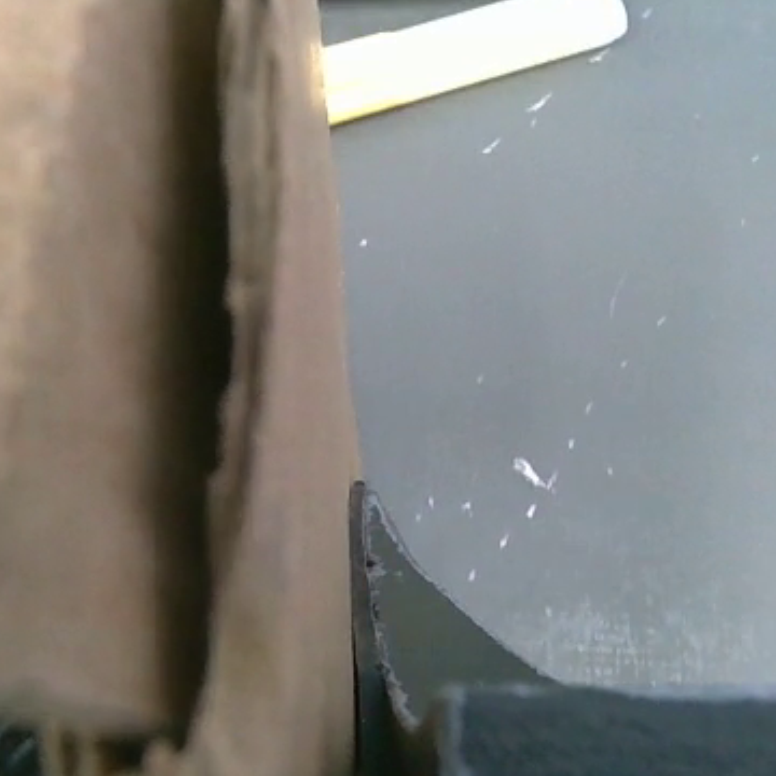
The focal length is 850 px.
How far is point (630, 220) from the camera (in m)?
0.260
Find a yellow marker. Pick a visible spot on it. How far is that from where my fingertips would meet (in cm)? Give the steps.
Where the fingertips would meet: at (340, 510), depth ≈ 14.9 cm
Yellow marker: at (389, 70), depth ≈ 26.4 cm
Forward = object depth − fingertip depth = 26.4 − 14.9 = 11.5 cm
Right of the fingertips ≈ 1.2 cm
Down from the fingertips ≈ -12.2 cm
Total distance = √(forward² + right² + down²) = √(11.5² + 1.2² + (-12.2)²) = 16.8 cm
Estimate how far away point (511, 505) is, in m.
0.238
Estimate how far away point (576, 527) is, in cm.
23.6
